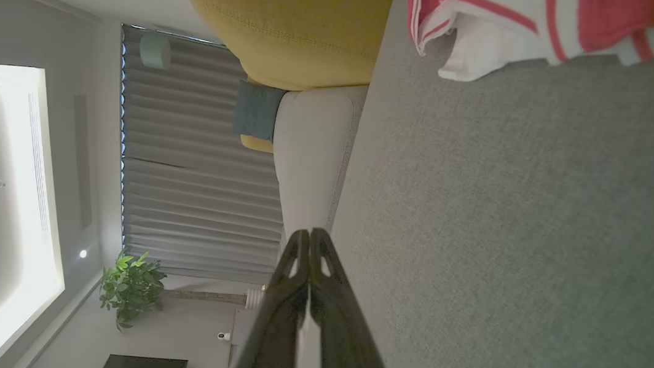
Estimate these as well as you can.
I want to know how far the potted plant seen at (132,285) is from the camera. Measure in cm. ~303.2 centimetres
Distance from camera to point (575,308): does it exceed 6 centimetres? yes
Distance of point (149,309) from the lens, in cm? ~320.4 centimetres
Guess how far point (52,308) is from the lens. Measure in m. ~2.820 metres
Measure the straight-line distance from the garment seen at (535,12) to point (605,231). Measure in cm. ~8.5 centimetres
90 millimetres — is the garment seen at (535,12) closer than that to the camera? no
